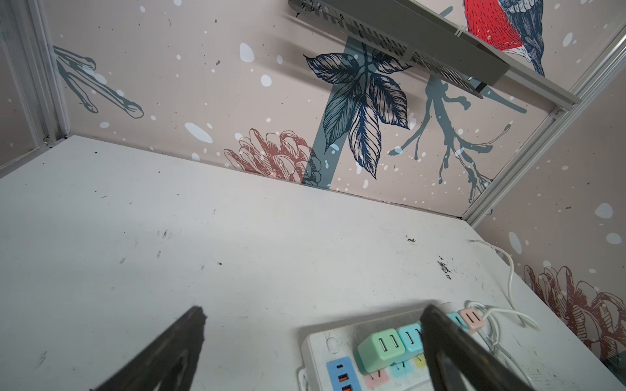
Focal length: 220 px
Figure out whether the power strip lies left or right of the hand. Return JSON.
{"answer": "right"}
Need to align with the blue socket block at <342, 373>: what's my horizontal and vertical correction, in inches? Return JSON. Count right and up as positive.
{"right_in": 1.5, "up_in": -7.9}
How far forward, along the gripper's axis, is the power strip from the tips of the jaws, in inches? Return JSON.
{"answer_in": 3.8}
